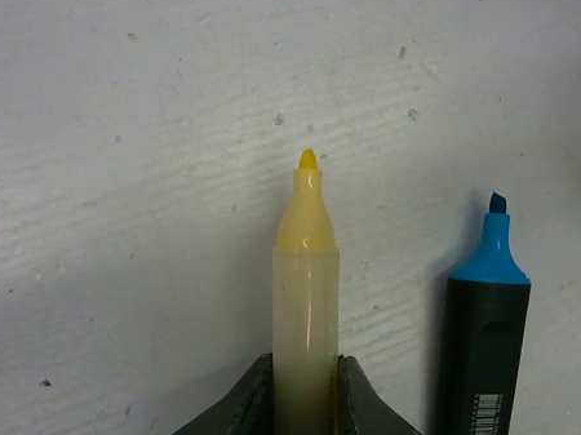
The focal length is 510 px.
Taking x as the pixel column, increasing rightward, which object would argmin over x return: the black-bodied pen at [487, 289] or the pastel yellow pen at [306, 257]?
The pastel yellow pen

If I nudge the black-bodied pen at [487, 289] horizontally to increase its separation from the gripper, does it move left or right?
Right

